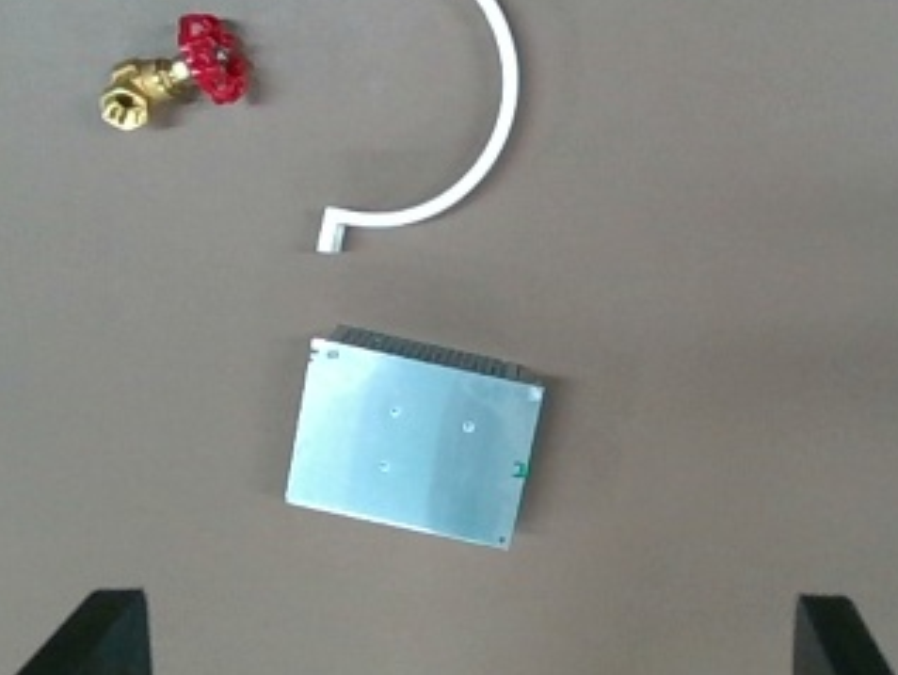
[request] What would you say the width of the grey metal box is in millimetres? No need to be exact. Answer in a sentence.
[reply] It measures about 130 mm.
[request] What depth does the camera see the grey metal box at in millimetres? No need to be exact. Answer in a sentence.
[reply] The camera is 607 mm from the grey metal box.
